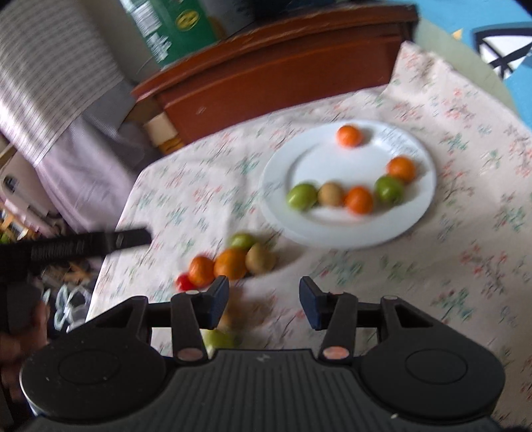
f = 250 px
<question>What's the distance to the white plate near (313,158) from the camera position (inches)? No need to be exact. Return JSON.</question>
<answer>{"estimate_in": 12}</answer>
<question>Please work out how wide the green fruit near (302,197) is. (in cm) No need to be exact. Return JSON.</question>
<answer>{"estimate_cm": 3}</answer>
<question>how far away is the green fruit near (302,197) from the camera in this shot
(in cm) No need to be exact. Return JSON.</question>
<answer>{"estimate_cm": 25}</answer>
